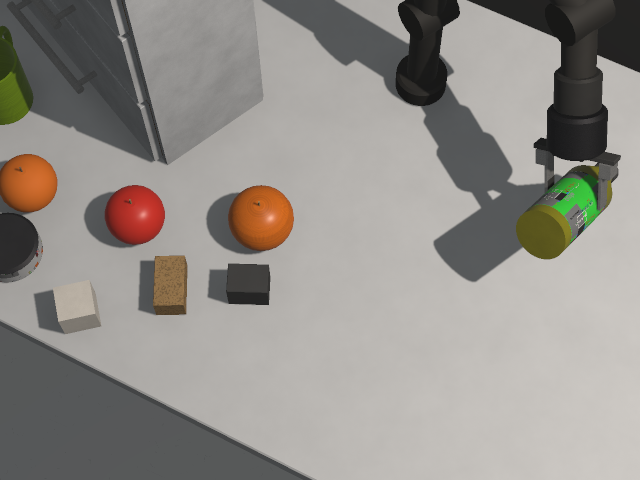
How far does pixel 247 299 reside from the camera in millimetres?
1675

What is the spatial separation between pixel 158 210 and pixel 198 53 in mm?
212

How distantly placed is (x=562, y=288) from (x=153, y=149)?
1.812 feet

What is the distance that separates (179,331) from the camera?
1679mm

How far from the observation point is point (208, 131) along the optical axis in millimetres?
1775

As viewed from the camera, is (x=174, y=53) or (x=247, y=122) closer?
(x=174, y=53)

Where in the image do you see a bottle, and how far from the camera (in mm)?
(562,213), 1521 mm

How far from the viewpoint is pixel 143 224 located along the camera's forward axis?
1674mm

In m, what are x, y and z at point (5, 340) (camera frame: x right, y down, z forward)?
(-0.572, 0.183, 2.442)

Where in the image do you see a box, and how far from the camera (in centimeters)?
[170,285], 166.6 centimeters

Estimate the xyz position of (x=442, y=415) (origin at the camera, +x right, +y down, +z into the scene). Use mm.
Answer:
(149, 213, 1632)

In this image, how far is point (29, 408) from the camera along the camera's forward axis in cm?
239.0

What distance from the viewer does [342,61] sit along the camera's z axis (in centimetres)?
183.2

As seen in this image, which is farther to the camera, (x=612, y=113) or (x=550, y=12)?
(x=612, y=113)

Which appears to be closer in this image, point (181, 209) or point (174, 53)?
point (174, 53)

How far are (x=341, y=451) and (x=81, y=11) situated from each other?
60.7cm

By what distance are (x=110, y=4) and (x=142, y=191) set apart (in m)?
0.318

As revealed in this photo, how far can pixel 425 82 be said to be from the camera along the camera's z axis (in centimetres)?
176.9

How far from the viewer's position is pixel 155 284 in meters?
1.667
